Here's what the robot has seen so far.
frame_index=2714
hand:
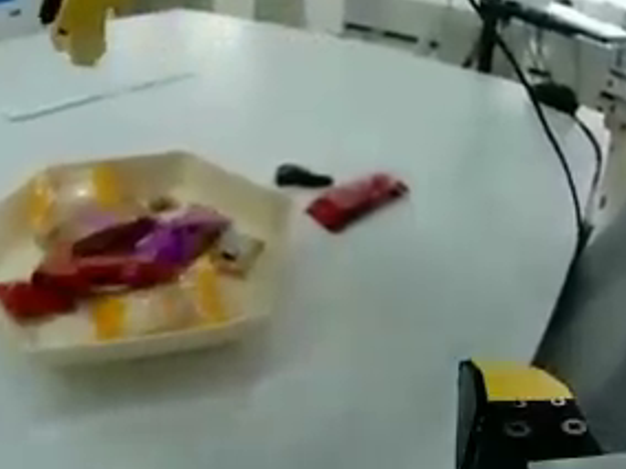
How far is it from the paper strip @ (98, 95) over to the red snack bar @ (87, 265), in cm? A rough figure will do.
~42 centimeters

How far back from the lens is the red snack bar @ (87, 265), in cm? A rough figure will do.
~24 centimeters

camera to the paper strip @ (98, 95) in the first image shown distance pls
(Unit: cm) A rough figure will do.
~56 centimeters

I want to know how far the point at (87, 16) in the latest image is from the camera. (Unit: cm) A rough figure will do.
~16 centimeters

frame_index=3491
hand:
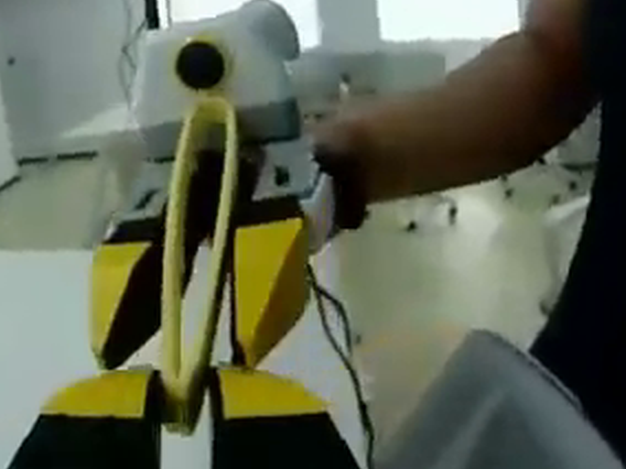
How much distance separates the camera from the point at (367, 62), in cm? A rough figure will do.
~427 centimeters

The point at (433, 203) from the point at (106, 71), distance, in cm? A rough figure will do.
~336 centimeters

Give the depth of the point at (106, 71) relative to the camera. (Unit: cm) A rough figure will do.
~413 centimeters

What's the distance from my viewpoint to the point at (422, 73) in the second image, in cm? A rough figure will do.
~431 centimeters

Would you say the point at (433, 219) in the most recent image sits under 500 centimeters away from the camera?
yes

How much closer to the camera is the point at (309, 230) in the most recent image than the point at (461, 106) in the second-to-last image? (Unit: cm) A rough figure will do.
48 centimeters

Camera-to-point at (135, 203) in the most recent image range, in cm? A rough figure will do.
~18 centimeters

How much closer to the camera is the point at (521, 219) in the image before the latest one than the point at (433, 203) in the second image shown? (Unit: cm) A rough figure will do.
263 centimeters

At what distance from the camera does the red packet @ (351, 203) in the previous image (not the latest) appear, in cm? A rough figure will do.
~36 centimeters

